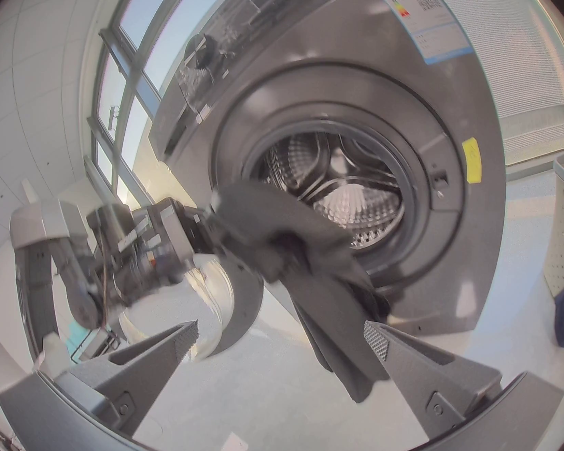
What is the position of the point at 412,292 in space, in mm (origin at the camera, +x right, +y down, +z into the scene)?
(270, 135, 301)

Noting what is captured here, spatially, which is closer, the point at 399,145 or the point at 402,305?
the point at 399,145

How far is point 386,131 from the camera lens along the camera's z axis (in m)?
0.185

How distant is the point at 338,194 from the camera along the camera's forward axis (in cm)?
57.8

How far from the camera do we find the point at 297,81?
0.624 feet

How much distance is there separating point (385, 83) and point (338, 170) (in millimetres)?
374

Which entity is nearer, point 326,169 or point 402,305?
point 402,305

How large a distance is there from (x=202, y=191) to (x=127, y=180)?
113.26 inches

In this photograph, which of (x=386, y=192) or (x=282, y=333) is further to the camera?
(x=282, y=333)

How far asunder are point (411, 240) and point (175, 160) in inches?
19.81

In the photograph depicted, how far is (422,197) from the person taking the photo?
20.5 centimetres

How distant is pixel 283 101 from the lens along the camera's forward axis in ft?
0.709

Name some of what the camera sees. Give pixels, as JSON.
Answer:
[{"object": "garment", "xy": [304, 259]}]

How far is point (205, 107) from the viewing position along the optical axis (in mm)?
252

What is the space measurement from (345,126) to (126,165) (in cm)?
322.6

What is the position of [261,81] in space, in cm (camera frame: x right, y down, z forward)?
(-2.7, -19.6, 20.1)

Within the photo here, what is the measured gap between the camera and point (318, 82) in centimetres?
18.2

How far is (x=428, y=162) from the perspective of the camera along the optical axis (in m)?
0.179
